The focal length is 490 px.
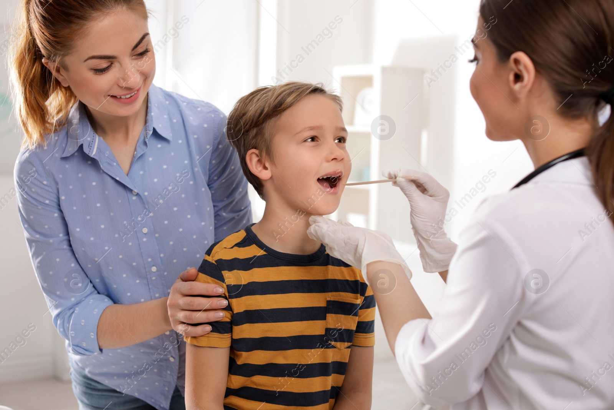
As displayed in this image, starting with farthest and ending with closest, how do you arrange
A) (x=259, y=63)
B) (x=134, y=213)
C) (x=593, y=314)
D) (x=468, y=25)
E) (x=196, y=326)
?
(x=259, y=63), (x=468, y=25), (x=134, y=213), (x=196, y=326), (x=593, y=314)

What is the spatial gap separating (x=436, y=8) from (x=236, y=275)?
2642 millimetres

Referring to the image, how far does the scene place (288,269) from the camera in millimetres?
1135

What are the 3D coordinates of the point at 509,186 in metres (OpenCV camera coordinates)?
(1.13, -0.10, 2.71)

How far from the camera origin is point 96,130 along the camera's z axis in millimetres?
1310

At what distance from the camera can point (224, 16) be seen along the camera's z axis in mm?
3301

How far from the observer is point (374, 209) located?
3.27 meters

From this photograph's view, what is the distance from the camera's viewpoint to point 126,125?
1.30 meters

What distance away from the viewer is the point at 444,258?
121 cm

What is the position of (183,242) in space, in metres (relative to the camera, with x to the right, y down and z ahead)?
(-0.33, 0.10, 1.28)

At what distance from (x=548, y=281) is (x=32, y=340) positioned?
314 cm

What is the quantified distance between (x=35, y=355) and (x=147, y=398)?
85.5 inches

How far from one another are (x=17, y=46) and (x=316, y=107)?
0.78 m

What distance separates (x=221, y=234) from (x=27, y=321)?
224 centimetres

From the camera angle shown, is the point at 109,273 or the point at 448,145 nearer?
the point at 109,273

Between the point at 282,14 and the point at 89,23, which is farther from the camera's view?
the point at 282,14

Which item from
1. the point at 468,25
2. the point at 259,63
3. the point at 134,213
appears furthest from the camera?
the point at 259,63

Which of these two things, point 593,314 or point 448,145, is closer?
point 593,314

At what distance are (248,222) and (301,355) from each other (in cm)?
47

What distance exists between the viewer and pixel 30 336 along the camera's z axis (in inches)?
117

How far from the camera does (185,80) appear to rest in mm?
3168

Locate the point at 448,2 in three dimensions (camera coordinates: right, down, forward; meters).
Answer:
(0.88, -1.26, 3.03)

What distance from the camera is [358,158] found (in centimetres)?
347
